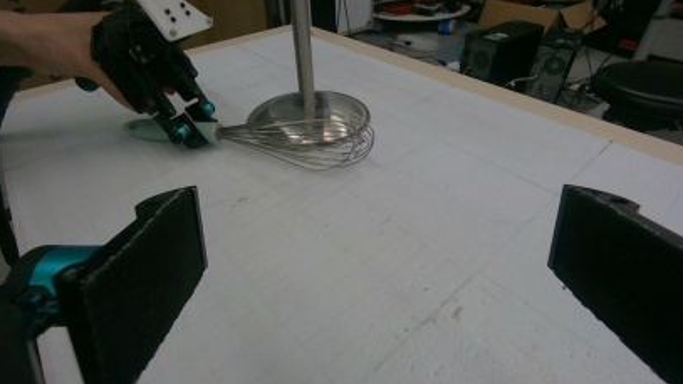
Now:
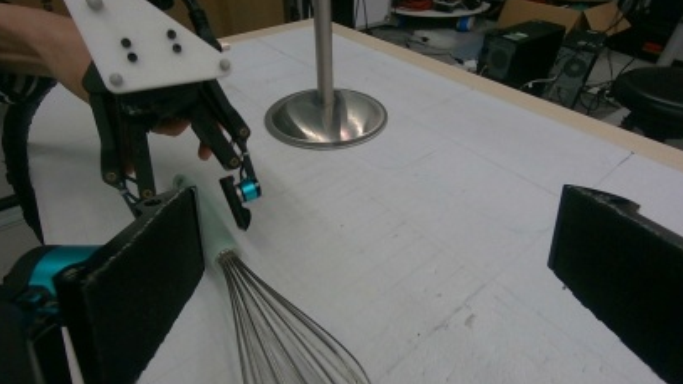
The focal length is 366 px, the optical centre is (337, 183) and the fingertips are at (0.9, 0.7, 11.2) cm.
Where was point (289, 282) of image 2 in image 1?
[274, 284]
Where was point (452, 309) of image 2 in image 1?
[439, 302]
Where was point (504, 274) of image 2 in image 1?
[490, 265]
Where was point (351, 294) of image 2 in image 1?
[337, 292]
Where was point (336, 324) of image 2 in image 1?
[323, 324]
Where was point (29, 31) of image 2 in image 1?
[7, 28]
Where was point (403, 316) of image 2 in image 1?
[390, 312]
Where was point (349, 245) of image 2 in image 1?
[335, 244]
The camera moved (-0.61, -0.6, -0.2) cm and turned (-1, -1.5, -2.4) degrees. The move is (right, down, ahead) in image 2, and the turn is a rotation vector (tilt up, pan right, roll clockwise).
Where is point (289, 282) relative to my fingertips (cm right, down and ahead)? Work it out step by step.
Match in image 1: (274, 284)
Lens distortion: small
Corrected for the turn = (274, 284) rotated by (1, 1.5, 2.4) degrees = (280, 274)
Parallax in x = 280 − 289 = -9 px, too small to triangulate
Depth ≈ 25.7 cm
Right of the camera = (x − centre x) × depth ÷ focal length = (289 − 337) × 25.7 ÷ 366 = -3.4 cm
Down from the camera = (y − centre y) × depth ÷ focal length = (282 − 183) × 25.7 ÷ 366 = 7.0 cm
Offset = (right, down, depth) − fingertips = (-3.4, 7.0, 25.7) − (0.9, 0.7, 11.2) = (-4.3, 6.3, 14.5) cm
Between the fingers? no
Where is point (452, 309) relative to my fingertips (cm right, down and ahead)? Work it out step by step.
Match in image 1: (439, 302)
Lens distortion: small
Corrected for the turn = (439, 302) rotated by (1, 1.5, 2.4) degrees = (444, 300)
Parallax in y = 300 − 309 = -9 px, too small to triangulate
Depth ≈ 23.9 cm
Right of the camera = (x − centre x) × depth ÷ focal length = (452 − 337) × 23.9 ÷ 366 = 7.5 cm
Down from the camera = (y − centre y) × depth ÷ focal length = (309 − 183) × 23.9 ÷ 366 = 8.2 cm
Offset = (right, down, depth) − fingertips = (7.5, 8.2, 23.9) − (0.9, 0.7, 11.2) = (6.6, 7.5, 12.7) cm
Between the fingers? no
